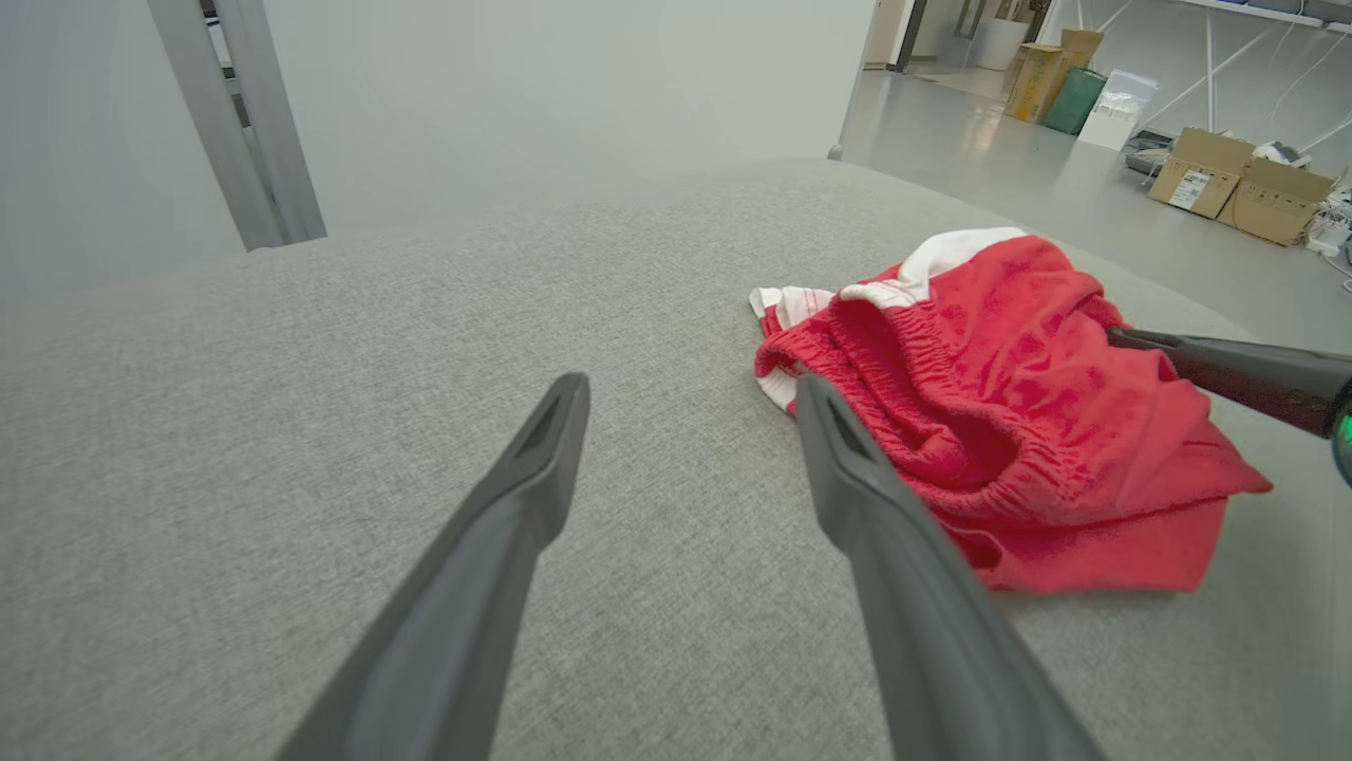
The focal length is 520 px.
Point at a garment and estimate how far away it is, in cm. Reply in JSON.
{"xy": [1014, 401], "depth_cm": 17.9}
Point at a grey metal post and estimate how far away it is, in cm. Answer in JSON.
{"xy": [244, 127], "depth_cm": 45.5}
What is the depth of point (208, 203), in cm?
46.3
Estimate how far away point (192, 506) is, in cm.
14.4
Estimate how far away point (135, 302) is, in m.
0.225
